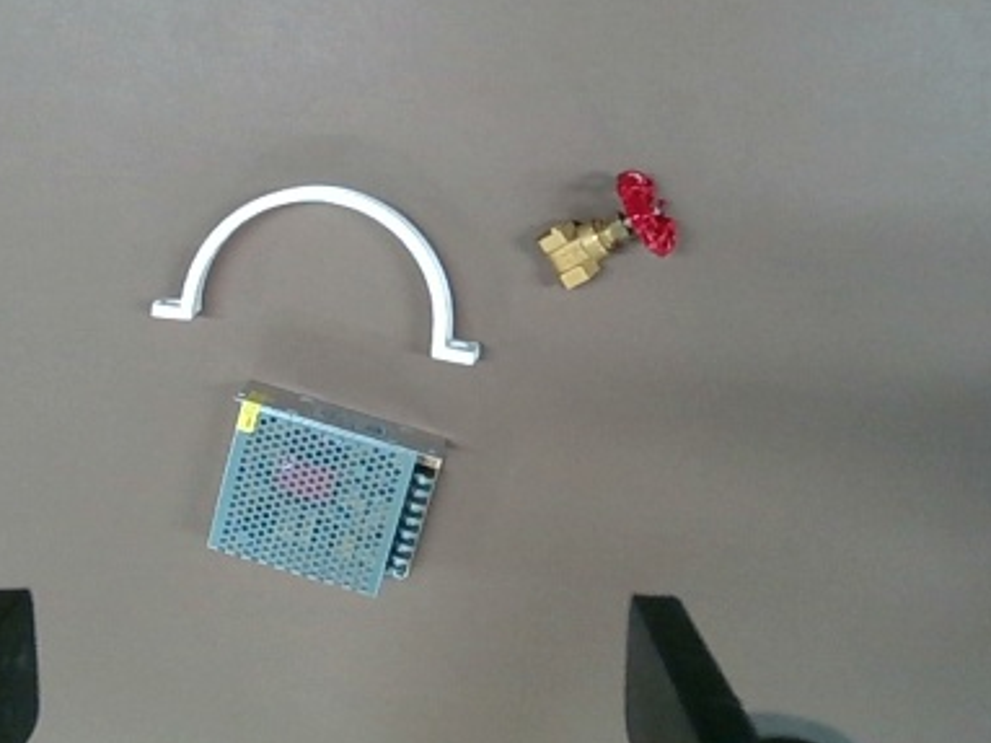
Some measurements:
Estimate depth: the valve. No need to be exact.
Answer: The depth is 0.58 m.
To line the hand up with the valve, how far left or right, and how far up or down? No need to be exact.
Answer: Adjust 0.12 m to the right and 0.04 m up.
